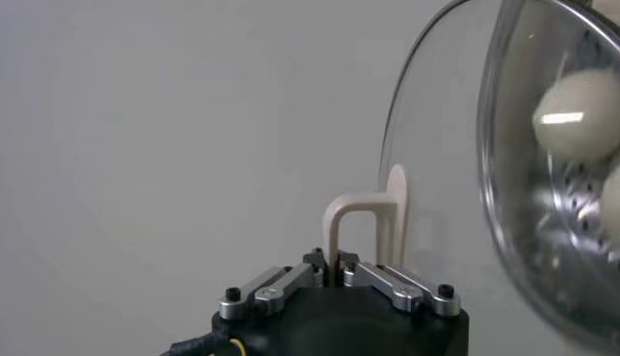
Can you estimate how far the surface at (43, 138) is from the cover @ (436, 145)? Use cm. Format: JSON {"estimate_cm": 73.1}
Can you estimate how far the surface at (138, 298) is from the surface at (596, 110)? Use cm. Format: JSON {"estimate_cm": 71.2}
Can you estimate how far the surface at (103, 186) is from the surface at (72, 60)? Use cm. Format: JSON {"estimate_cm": 24.4}
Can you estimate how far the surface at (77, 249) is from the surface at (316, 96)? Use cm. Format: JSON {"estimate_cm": 54.1}
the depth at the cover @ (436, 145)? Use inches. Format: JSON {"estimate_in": 21.1}
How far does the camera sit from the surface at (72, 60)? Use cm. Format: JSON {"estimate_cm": 60.6}
